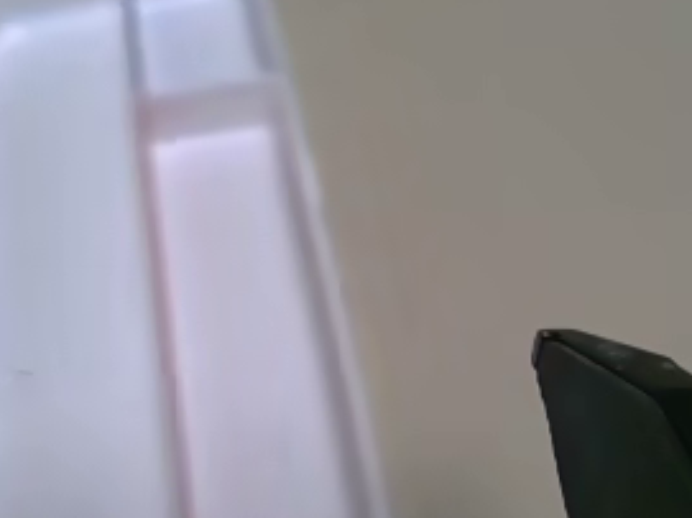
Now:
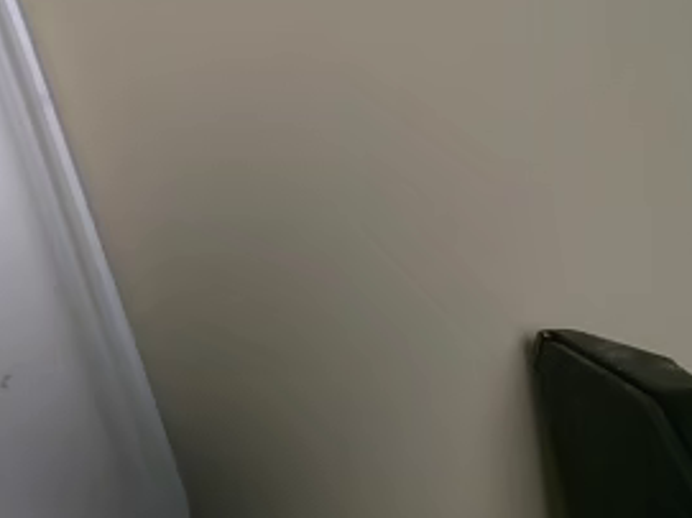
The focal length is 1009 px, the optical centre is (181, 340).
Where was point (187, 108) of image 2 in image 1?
[425, 309]
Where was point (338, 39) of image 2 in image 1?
[524, 286]
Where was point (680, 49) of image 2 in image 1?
out of view
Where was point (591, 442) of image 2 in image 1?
on the gripper
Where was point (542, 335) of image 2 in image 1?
on the gripper
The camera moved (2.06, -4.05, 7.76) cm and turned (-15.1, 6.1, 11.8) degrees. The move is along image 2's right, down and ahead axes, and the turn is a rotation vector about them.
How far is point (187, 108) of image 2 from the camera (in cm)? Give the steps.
In image 1: (425, 309)
Lens distortion: small
Corrected for the turn = (425, 309) rotated by (15.1, -6.1, -11.8) degrees = (283, -2)
Parallax in y = -2 - 108 = -110 px
Pixels from centre = -2 - 340 = -342 px
Depth = (focal length · move down - pixels from centre · move ahead) / parallax = (1009 · (-4.05) - (-342) · 7.76) / (-110) = (-4086.45 - (-2653.92)) / (-110) = -1432.53 / (-110) = 13.0 cm
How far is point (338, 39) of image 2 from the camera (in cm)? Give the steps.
In image 1: (524, 286)
Lens distortion: small
Corrected for the turn = (524, 286) rotated by (15.1, -6.1, -11.8) degrees = (378, -45)
Parallax in y = -45 - 39 = -84 px
Pixels from centre = -45 - 340 = -385 px
Depth = (focal length · move down - pixels from centre · move ahead) / parallax = (1009 · (-4.05) - (-385) · 7.76) / (-84) = (-4086.45 - (-2987.6)) / (-84) = -1098.85 / (-84) = 13.1 cm
